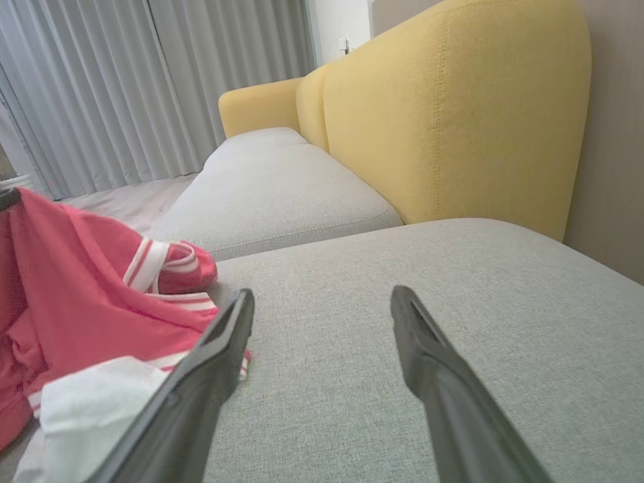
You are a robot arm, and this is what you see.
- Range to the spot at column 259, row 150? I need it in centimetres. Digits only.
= 153.9
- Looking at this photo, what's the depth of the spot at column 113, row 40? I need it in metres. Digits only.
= 3.102
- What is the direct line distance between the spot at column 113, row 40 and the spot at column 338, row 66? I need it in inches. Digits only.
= 114.2
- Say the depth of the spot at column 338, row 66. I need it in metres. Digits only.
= 1.283
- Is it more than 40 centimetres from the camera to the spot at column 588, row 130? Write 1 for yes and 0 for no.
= 1
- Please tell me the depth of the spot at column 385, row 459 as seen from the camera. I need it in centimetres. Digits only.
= 18.1
